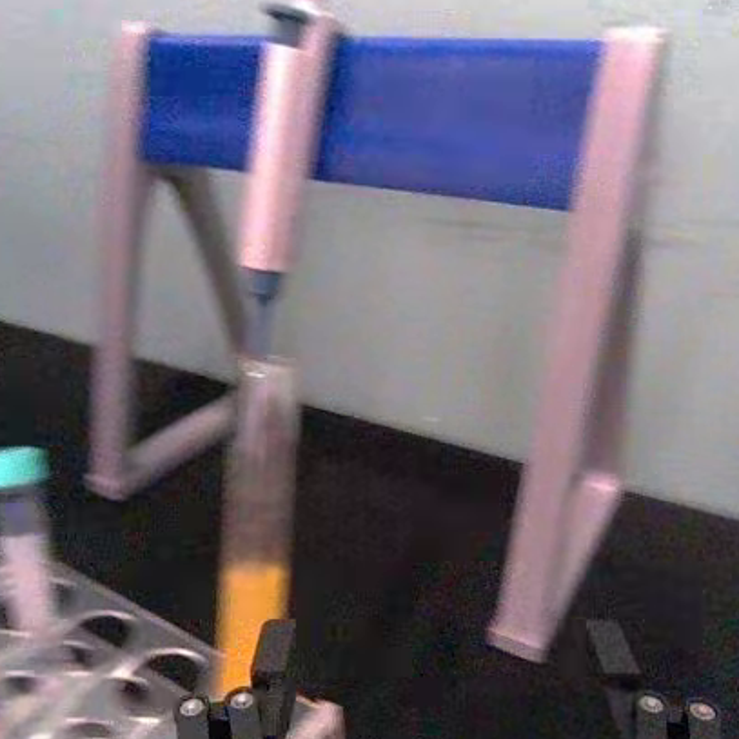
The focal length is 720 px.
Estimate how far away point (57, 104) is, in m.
0.591
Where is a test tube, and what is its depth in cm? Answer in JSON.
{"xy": [9, 474], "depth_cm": 25.9}
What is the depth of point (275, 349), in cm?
58.0
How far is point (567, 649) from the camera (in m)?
0.351
